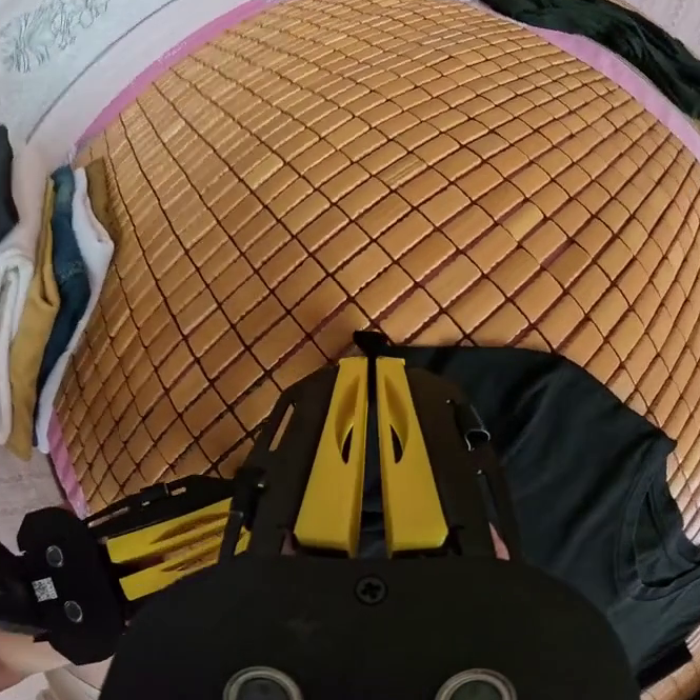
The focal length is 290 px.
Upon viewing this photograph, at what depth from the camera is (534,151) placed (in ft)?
0.750

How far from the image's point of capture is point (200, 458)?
9.52 inches

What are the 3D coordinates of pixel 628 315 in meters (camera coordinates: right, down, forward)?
(0.248, -0.034, 0.189)

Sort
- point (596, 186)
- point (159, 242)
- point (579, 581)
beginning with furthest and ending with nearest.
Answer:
1. point (159, 242)
2. point (596, 186)
3. point (579, 581)

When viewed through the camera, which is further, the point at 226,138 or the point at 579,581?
the point at 226,138

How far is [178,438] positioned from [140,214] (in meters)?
0.293

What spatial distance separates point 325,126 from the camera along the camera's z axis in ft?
0.908

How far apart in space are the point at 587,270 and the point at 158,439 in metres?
0.436

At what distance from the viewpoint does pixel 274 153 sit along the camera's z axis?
28.4 cm

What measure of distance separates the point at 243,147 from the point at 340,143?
12.2cm

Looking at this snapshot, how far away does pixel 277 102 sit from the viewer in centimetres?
30.3

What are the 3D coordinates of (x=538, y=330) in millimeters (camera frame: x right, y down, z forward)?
(149, -17, 205)

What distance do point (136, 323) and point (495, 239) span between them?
37.1 cm

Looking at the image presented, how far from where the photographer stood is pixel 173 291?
279 millimetres

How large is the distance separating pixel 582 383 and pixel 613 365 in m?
0.040

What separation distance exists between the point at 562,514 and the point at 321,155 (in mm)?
399

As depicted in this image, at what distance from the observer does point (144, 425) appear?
0.260 meters

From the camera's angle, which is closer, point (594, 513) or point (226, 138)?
point (594, 513)

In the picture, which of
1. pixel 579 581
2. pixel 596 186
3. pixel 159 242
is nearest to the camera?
pixel 579 581

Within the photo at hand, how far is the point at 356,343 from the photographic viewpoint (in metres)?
0.222

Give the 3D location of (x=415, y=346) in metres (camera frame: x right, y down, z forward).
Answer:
(0.049, -0.003, 0.218)

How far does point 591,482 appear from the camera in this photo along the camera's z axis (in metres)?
0.173

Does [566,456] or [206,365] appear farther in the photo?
[206,365]
